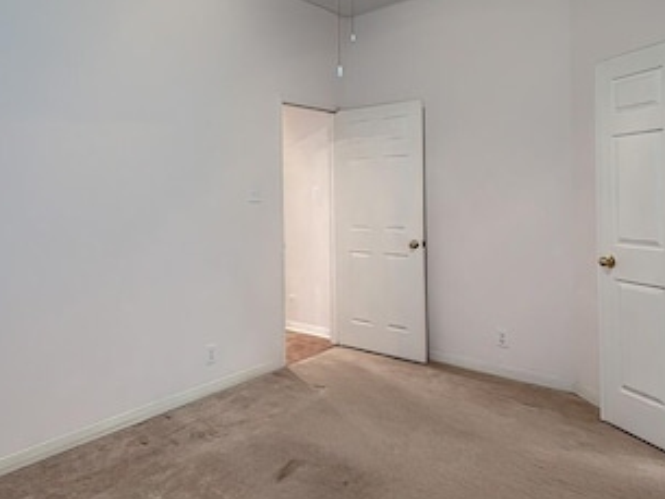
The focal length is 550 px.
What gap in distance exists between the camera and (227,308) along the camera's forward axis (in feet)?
12.5

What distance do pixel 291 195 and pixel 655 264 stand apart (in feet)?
9.96

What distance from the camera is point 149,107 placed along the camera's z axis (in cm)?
312

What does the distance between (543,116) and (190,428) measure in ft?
10.1

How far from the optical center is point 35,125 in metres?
2.58

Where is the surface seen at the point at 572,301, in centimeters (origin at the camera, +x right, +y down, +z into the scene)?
(154, 31, 397)

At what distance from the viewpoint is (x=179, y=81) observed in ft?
10.8

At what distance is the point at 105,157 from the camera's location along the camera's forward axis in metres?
2.93

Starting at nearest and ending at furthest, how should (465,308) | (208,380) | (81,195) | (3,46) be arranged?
(3,46), (81,195), (208,380), (465,308)

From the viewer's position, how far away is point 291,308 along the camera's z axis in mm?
5477

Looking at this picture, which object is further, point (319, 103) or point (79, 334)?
point (319, 103)

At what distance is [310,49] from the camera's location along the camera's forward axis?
14.4 feet

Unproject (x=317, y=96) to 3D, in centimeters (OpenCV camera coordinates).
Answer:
(-15, -131, 454)

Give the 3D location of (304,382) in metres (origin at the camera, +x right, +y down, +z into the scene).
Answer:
(-0.24, 0.92, 4.05)

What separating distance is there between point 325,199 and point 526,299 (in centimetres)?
183

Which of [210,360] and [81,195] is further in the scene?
[210,360]

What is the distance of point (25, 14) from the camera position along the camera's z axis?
247 cm

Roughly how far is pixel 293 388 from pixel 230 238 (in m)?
1.12

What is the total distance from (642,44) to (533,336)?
2.01m

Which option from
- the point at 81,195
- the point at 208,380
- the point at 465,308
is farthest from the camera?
the point at 465,308

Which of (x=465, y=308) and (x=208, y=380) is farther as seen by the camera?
(x=465, y=308)

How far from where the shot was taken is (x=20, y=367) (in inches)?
104

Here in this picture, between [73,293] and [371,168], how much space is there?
2657mm
